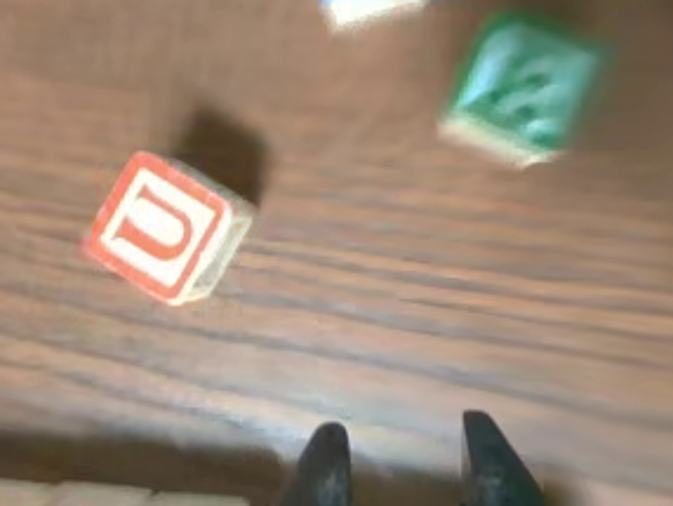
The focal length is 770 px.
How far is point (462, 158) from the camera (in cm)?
22.4
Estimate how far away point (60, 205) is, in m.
0.232
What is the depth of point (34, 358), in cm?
23.1
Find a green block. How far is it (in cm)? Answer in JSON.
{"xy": [530, 69], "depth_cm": 19.4}
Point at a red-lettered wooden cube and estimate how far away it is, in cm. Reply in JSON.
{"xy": [170, 224], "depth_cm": 19.9}
